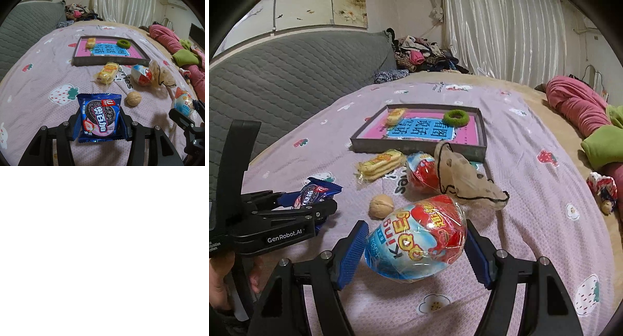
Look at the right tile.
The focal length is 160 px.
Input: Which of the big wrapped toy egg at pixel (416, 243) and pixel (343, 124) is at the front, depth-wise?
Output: The big wrapped toy egg at pixel (416, 243).
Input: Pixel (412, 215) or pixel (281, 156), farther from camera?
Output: Pixel (281, 156).
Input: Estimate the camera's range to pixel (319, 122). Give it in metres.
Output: 0.523m.
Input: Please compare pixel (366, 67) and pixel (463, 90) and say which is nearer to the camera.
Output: Pixel (463, 90).
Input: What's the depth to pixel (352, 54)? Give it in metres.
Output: 0.840m.
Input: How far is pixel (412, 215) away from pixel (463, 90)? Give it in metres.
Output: 0.770m.
